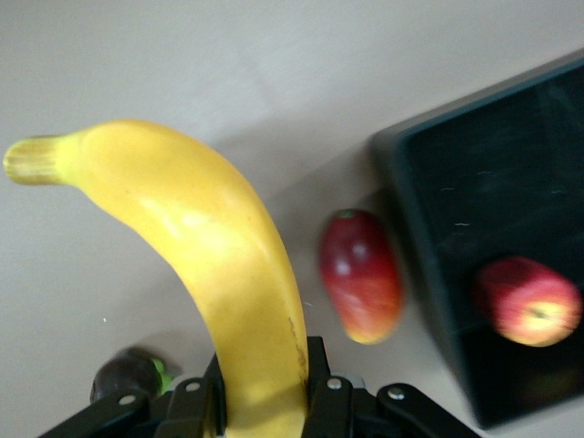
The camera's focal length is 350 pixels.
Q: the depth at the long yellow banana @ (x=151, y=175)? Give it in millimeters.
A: Its depth is about 107 millimeters.
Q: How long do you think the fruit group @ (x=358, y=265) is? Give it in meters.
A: 0.113 meters.
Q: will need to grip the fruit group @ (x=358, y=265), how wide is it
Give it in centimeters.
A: Probably around 5.8 centimeters.
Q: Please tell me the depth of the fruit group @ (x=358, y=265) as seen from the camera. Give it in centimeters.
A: 26.8 centimeters from the camera.
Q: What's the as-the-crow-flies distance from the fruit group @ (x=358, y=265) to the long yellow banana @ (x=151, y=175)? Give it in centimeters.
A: Somewhere around 19.1 centimeters.
